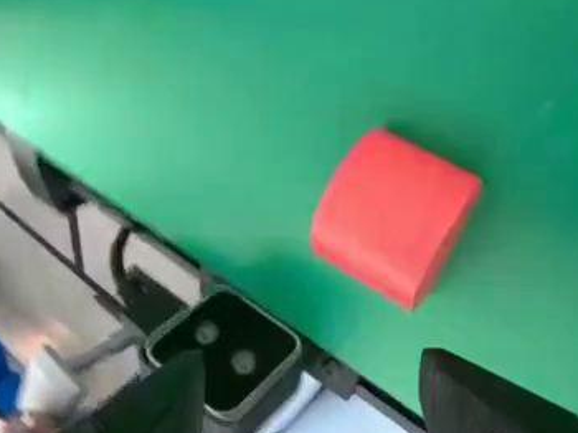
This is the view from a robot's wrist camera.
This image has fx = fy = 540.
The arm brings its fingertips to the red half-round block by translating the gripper 0.024 m to the right, 0.024 m up and 0.035 m forward.
